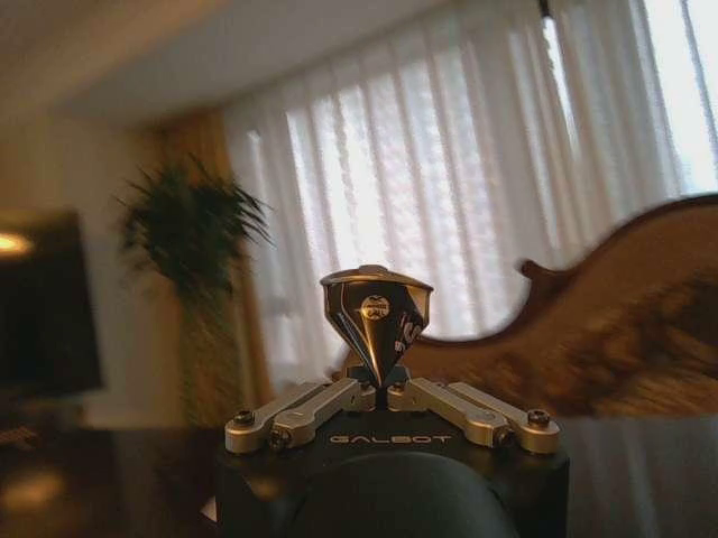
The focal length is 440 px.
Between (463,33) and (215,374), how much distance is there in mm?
2126

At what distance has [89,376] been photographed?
7.140 ft

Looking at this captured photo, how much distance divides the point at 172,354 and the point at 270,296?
0.752 meters

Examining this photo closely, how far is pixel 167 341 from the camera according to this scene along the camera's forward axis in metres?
2.874

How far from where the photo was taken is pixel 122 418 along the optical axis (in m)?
2.460

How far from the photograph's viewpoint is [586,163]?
204.5 centimetres

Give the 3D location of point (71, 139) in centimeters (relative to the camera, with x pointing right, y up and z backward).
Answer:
(-161.7, 76.3, -248.5)

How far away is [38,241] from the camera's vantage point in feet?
6.992

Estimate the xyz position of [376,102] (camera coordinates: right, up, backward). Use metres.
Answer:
(0.126, 0.965, -2.478)

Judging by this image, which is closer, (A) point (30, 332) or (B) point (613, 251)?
(B) point (613, 251)

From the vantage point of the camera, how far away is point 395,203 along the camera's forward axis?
96.20 inches

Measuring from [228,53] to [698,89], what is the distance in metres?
2.155

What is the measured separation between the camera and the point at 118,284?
8.610 ft

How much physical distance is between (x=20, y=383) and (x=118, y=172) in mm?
1349

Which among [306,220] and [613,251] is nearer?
[613,251]

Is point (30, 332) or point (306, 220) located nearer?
point (30, 332)

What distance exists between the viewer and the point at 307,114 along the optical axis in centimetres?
267.8

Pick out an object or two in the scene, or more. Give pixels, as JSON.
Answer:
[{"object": "silvery wrapper", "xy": [375, 309]}]
